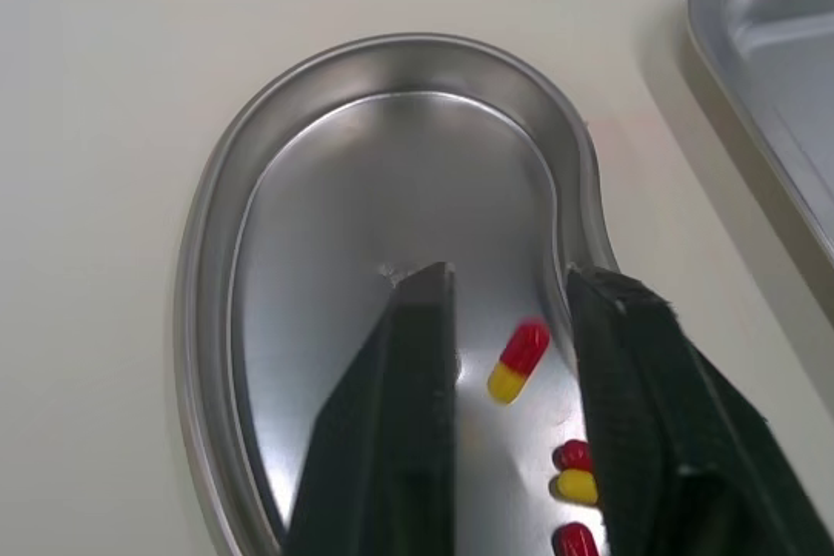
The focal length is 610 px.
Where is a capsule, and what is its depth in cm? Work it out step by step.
Location: (527, 344)
Endpoints: (495, 398), (540, 322)
Apparent span = √((540 - 495)² + (398 - 322)²) = 88 px
Real span ≈ 2.4 cm
Distance = focal length · real span / apparent span = 610 · 2.4 / 88 = 16.6 cm
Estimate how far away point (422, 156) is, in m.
0.196
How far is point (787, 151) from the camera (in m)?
0.177
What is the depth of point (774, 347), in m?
0.178
